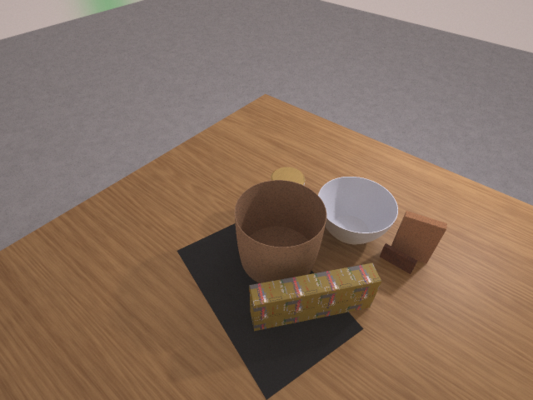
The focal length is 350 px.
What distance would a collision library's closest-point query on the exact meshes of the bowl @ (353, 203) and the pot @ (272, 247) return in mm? 13
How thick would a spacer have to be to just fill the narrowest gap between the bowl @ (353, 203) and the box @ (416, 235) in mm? 11
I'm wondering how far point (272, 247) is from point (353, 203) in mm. 307
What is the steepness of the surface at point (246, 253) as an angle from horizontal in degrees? 87
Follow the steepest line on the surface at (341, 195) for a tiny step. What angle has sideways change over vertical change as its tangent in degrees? 26
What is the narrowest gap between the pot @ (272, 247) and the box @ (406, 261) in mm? 133
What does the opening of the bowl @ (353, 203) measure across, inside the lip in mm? 161
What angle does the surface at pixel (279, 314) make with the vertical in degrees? 0
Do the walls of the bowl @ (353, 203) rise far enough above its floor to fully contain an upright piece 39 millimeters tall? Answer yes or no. yes
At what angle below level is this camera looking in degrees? 45
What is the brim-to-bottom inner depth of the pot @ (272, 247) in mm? 132
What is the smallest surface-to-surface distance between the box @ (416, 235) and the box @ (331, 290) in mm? 123
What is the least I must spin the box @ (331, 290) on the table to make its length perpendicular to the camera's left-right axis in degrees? 77
